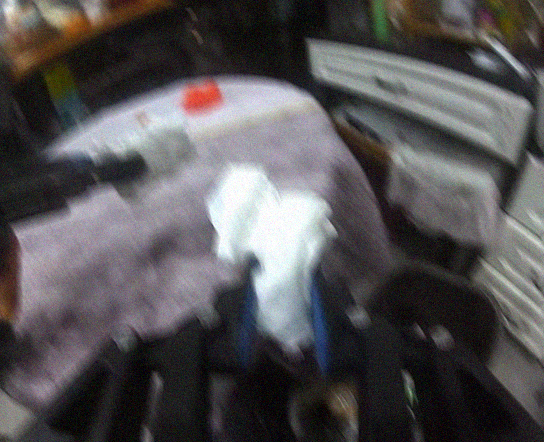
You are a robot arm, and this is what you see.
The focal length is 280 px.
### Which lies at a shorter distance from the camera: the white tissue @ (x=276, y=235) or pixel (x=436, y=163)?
white tissue @ (x=276, y=235)

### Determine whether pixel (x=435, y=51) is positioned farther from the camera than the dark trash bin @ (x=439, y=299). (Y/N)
Y.

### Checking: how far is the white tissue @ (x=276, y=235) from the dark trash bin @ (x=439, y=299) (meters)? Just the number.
0.378

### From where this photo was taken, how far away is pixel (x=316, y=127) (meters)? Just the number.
0.359

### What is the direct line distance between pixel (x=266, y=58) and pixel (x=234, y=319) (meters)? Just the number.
1.854

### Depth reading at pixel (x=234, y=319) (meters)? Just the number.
0.084

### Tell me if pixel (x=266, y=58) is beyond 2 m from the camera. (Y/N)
N.

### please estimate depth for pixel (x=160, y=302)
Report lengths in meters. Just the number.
0.208

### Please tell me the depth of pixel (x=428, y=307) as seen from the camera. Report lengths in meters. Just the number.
0.395

